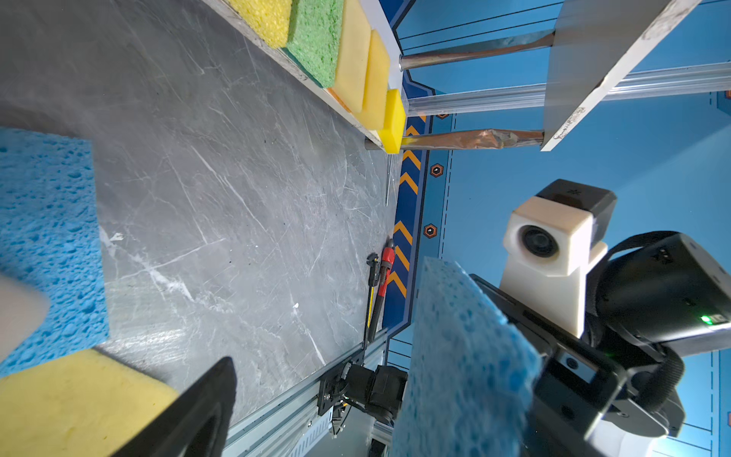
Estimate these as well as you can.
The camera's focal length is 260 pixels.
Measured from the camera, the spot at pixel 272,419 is 0.370 meters away.
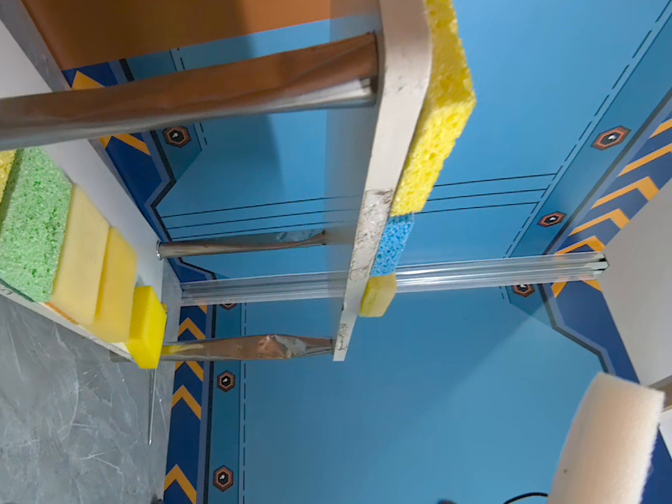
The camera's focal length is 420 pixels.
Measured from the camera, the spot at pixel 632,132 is 0.798 meters away.
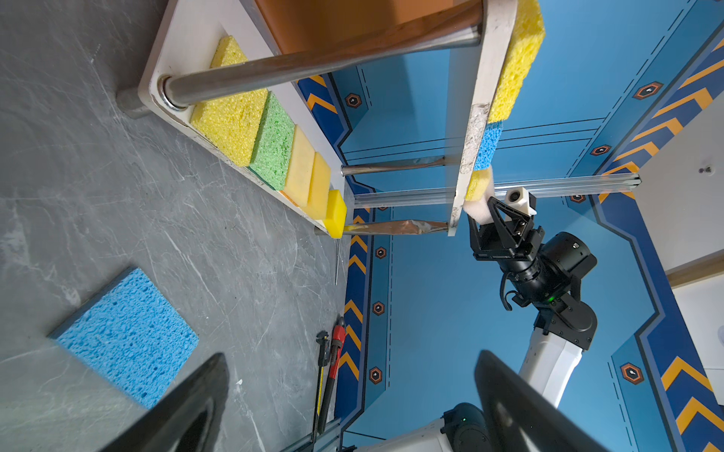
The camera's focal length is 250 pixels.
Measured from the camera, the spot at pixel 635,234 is 0.776 meters away.
